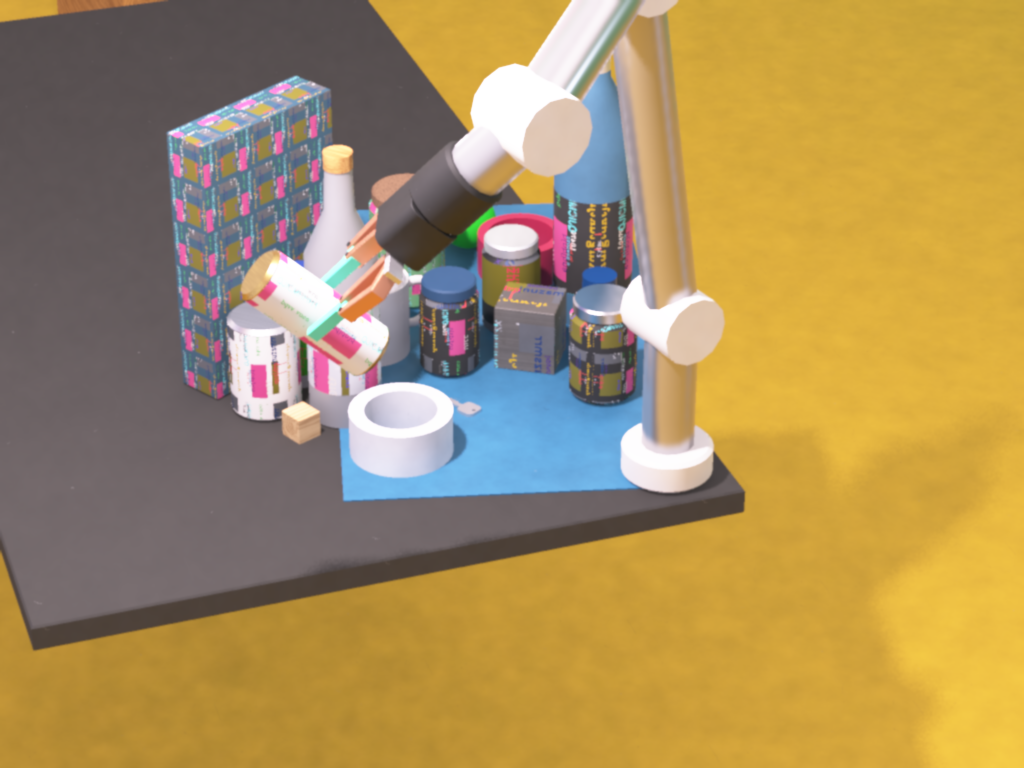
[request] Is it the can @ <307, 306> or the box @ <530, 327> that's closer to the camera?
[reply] The can.
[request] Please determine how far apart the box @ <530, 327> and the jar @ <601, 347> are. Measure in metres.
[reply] Approx. 0.11 meters.
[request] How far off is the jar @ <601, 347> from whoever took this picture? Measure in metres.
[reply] Approx. 2.83 meters.
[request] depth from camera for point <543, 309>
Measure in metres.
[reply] Approx. 2.90 meters.
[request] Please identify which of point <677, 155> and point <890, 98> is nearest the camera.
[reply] Point <677, 155>.
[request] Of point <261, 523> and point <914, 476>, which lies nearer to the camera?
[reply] Point <261, 523>.
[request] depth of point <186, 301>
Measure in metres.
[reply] Approx. 2.85 meters.
